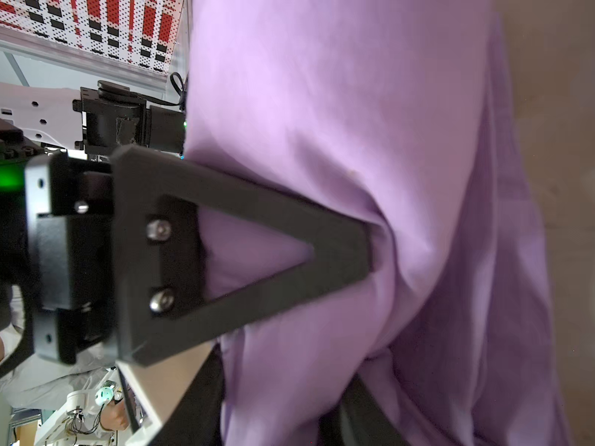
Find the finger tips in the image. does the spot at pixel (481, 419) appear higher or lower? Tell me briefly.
In the image, the spot at pixel (481, 419) appears lower than the finger tips.

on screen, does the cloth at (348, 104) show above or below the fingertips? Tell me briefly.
The cloth at (348, 104) appears above the fingertips in the picture.

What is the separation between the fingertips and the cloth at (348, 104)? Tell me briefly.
roughly 8.6 cm

